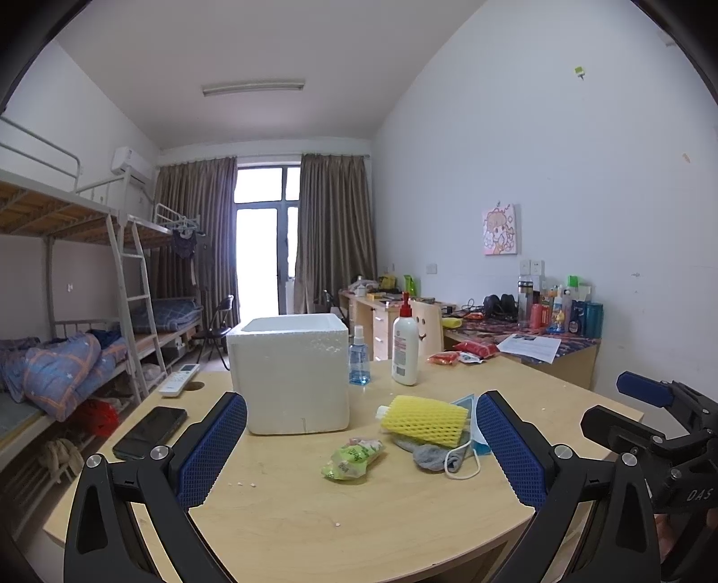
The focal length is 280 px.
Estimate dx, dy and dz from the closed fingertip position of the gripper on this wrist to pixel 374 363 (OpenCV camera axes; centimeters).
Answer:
(3.7, 10.1, 59.8)

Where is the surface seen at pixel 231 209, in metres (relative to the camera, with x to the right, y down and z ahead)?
(-1.810, -1.441, 3.379)

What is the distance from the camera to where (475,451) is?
1.014ft

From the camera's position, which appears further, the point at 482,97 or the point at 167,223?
the point at 167,223

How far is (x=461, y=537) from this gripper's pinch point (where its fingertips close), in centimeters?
21.0

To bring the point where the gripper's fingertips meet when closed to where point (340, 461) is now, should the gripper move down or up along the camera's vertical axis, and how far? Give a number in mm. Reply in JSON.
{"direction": "down", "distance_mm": 136}

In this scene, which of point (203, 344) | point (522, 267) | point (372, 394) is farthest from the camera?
point (203, 344)

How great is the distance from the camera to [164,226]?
2372mm

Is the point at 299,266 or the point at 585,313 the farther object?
the point at 299,266

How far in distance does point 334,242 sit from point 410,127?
1.880 meters

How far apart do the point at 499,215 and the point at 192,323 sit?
11.029 feet

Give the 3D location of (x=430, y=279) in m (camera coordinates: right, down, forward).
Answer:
(0.616, -0.297, 2.397)

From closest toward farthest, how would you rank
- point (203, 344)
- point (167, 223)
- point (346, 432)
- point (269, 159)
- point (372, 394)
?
point (346, 432) < point (372, 394) < point (167, 223) < point (203, 344) < point (269, 159)

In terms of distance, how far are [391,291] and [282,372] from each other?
2717mm

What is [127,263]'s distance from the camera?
8.399ft

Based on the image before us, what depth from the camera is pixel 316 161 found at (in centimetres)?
355.4

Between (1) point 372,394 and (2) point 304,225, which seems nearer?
(1) point 372,394

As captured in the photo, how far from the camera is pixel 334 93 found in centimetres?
248.6

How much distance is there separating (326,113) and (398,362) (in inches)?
142.72

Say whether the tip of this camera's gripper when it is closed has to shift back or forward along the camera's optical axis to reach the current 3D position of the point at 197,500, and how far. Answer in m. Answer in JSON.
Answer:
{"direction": "back", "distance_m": 0.071}

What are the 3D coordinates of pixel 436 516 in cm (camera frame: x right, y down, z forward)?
(7.7, 20.9, 21.9)

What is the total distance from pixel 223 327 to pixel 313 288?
1318mm

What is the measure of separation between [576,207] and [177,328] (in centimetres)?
348.3

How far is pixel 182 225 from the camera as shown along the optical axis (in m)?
2.469

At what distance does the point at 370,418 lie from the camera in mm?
442

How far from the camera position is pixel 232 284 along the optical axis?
3498 mm

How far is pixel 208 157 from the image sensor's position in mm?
3162
